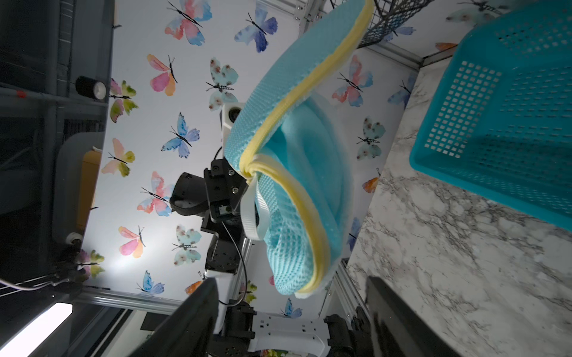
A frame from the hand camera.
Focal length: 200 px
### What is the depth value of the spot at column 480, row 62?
383 millimeters from the camera.

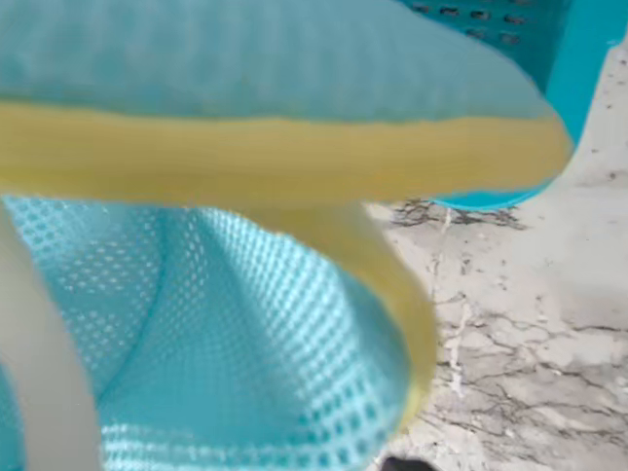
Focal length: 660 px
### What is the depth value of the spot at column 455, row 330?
386 millimeters from the camera.

